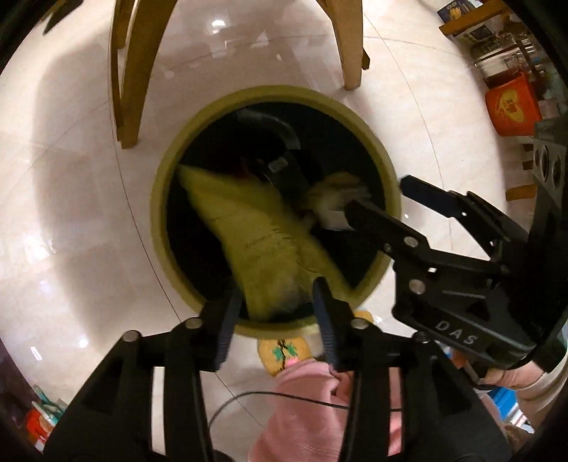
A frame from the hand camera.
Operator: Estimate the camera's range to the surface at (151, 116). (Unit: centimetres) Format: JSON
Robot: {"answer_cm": 39}
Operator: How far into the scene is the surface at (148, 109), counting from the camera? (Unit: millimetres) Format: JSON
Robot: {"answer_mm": 385}
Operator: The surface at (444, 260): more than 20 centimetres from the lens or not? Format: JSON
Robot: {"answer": false}
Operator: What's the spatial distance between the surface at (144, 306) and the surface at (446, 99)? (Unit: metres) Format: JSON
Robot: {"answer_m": 1.21}
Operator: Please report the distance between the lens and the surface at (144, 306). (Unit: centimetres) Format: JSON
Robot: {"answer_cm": 44}
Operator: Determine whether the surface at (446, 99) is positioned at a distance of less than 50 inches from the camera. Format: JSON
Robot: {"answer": true}
